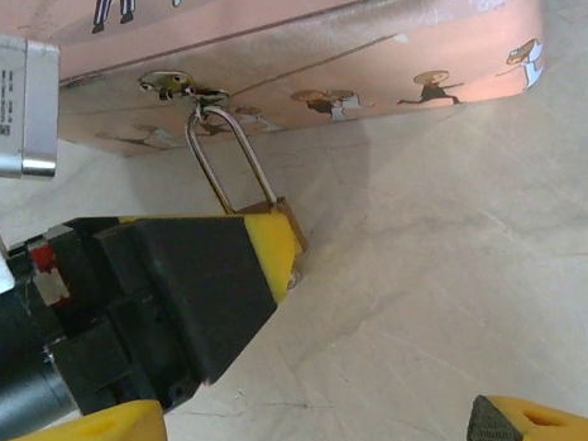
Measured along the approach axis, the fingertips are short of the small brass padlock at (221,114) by 13.2 centimetres.
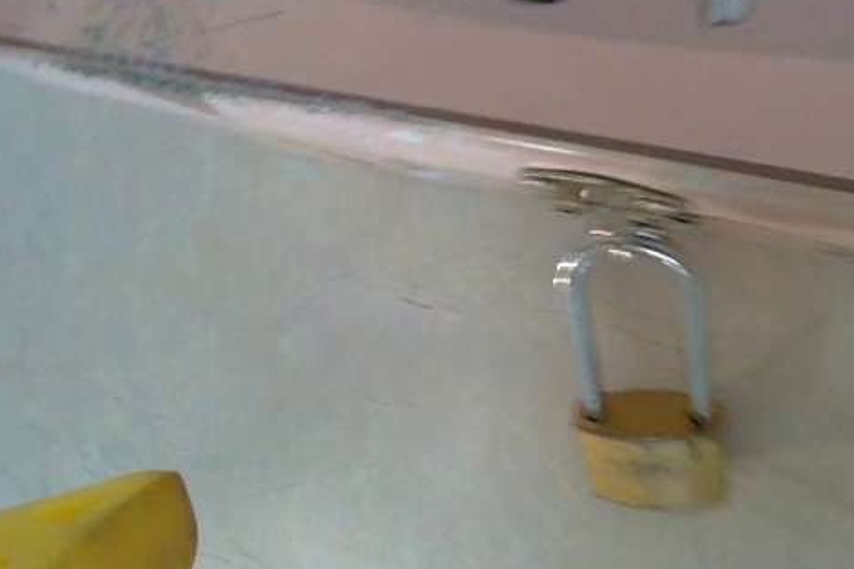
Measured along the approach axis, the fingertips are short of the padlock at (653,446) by 4.0 centimetres.
